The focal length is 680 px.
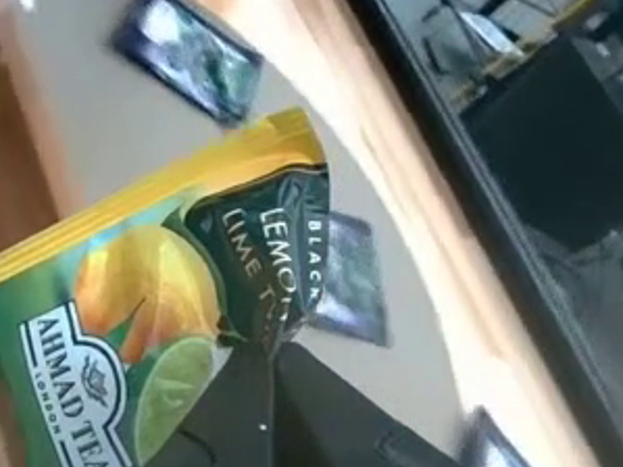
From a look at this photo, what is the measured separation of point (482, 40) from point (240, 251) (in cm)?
314.8

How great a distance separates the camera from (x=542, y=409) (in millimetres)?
384

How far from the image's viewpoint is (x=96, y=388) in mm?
112

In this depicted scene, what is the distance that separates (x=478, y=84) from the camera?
8.518ft

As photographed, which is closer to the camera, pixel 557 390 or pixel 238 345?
pixel 238 345

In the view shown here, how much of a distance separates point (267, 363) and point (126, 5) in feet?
0.90

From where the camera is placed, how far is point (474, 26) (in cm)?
312.4

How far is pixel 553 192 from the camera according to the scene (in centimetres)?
228.0

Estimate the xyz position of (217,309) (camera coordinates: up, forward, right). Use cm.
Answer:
(-1.3, 11.4, -1.6)

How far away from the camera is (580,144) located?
7.243 ft

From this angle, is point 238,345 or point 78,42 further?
point 78,42

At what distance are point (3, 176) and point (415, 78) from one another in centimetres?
33.6

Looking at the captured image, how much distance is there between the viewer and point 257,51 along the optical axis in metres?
0.38

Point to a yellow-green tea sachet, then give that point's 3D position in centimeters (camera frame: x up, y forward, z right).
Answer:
(136,330), at (-1.7, 11.4, -3.1)

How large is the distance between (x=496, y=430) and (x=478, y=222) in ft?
0.49

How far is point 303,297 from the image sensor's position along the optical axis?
0.12 m

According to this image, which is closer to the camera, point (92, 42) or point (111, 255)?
point (111, 255)

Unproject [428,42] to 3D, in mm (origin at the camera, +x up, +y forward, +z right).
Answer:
(816, 3040, 483)
